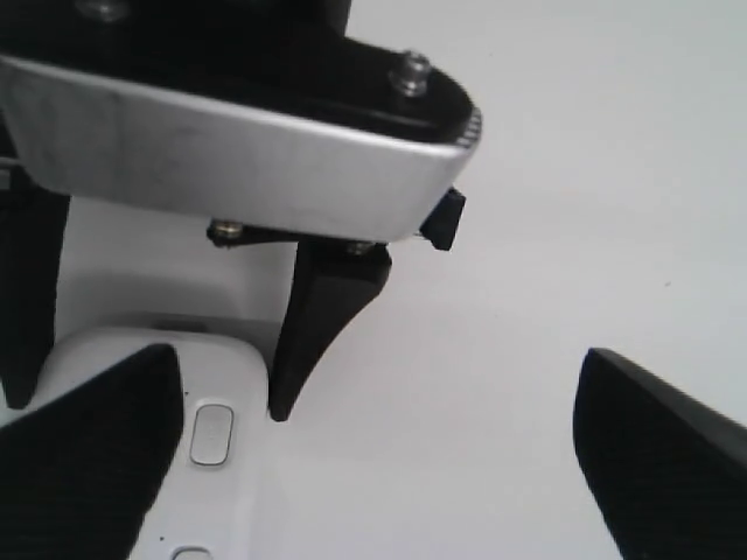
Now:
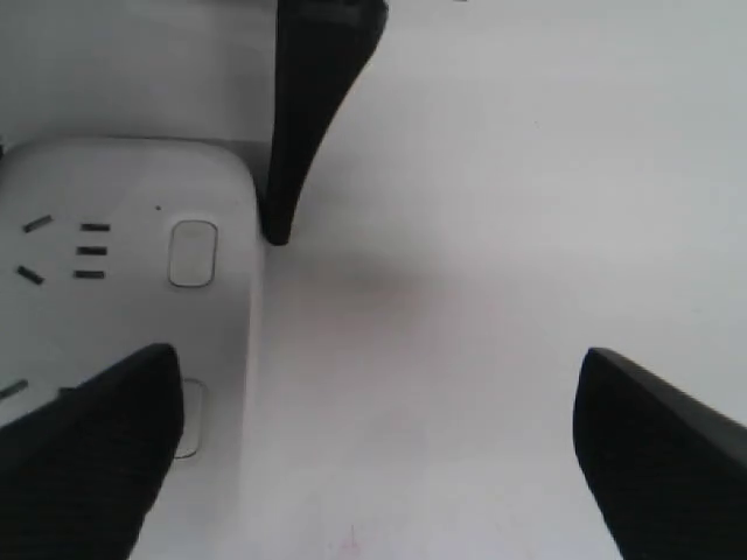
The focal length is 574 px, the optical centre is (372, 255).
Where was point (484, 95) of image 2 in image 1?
[451, 292]
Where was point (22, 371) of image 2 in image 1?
hidden
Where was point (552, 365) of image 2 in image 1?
[500, 533]
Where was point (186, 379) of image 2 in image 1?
[198, 549]
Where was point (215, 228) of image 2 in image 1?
[232, 411]
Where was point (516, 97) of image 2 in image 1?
[476, 296]
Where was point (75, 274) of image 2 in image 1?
hidden
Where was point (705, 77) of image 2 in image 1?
[624, 288]
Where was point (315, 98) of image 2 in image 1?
[326, 320]
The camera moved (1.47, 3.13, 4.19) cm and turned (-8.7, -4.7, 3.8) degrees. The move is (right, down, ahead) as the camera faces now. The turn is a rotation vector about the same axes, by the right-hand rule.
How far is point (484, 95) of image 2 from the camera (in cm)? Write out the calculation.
In image 1: (451, 292)
Lens distortion: small
With the camera's turn undone = (451, 292) rotated by (8.7, 4.7, -3.8) degrees = (499, 198)
Parallax in y = 198 - 95 = 103 px
Pixels from centre = 198 - 255 = -57 px
Depth = (focal length * move down - pixels from centre * move ahead) / parallax = (574 * 3.13 - (-57) * 4.19) / 103 = (1796.62 - (-238.83)) / 103 = 2035.45 / 103 = 19.8 cm
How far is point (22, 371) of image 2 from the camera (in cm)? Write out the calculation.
In image 1: hidden, so can't triangulate
Estimated depth ~ 14.0 cm
